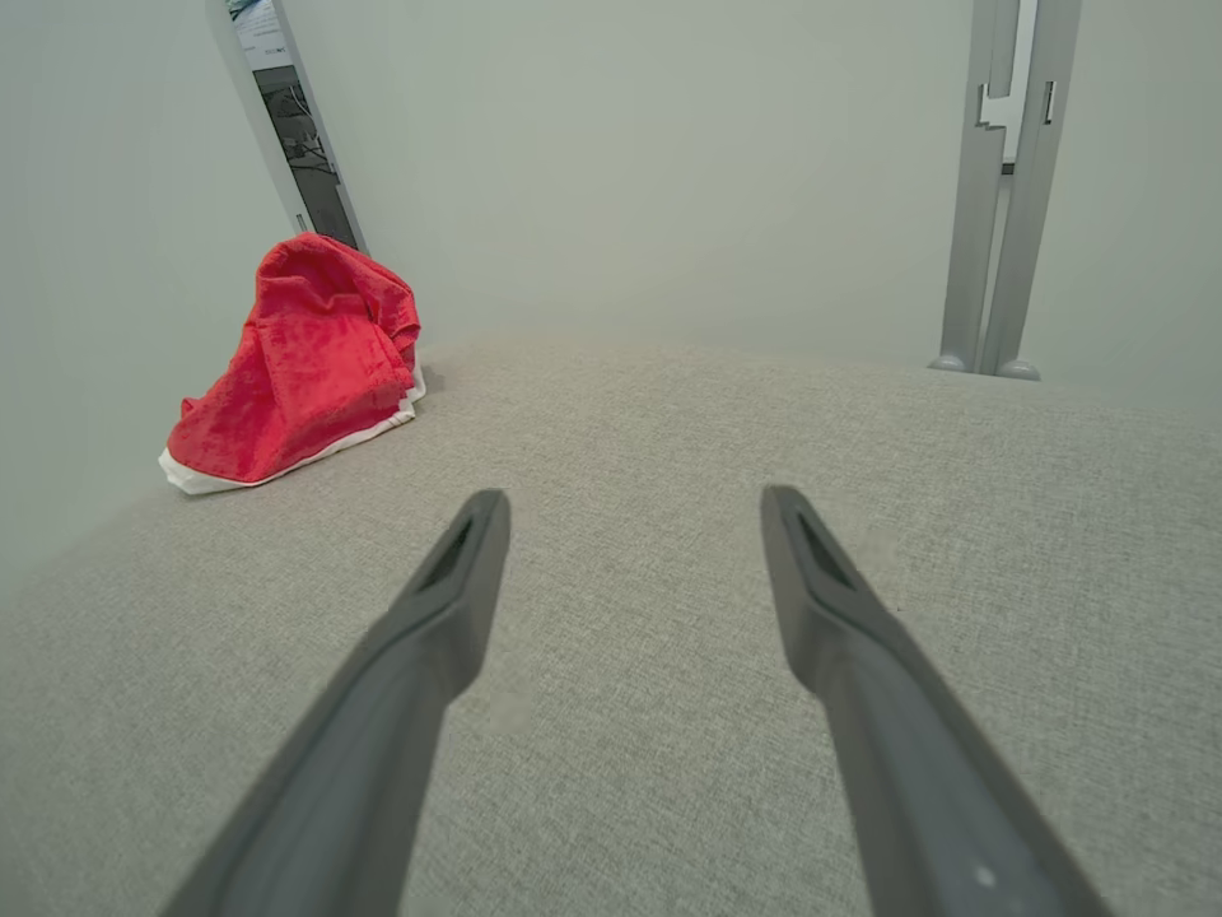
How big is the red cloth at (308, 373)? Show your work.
Real size ≈ 18.2 cm
Endpoints: (247, 482), (373, 261)
Size in the image = √((373 - 247)² + (482 - 261)²) = 254 px
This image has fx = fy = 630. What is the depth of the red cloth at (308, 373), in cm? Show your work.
Depth = focal length · real size / size in the image = 630 · 18.2 / 254 = 45.1 cm
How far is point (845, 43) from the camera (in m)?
0.60
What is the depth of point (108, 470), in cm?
77.3
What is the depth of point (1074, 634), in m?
0.21
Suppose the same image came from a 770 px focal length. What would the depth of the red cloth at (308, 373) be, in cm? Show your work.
Depth = focal length · real size / size in the image = 770 · 18.2 / 254 = 55.2 cm
